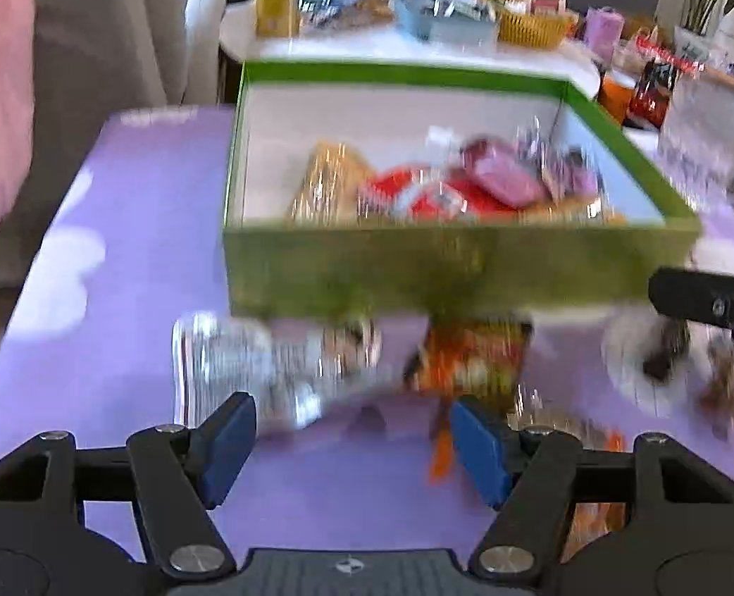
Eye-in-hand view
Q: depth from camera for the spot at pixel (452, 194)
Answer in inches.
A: About 12.0 inches from the camera.
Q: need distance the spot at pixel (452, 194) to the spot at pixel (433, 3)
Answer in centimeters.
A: Close to 77.0 centimeters.
